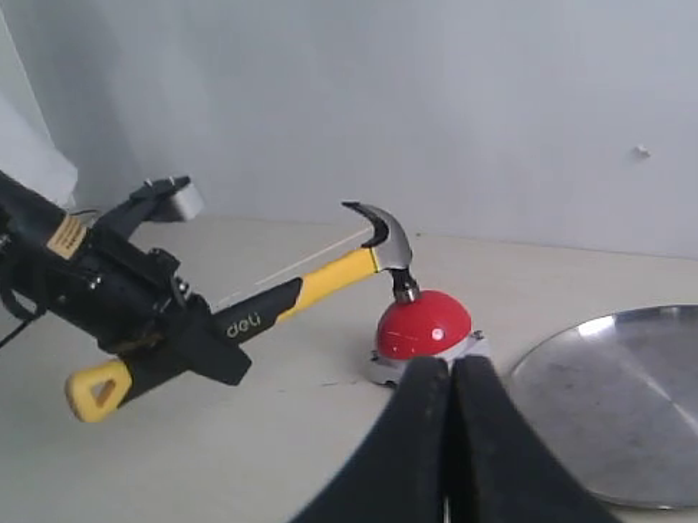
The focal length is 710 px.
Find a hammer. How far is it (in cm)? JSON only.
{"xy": [105, 388], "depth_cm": 51.8}
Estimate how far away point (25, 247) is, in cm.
47.1
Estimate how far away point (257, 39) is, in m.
1.111
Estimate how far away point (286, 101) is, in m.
1.131
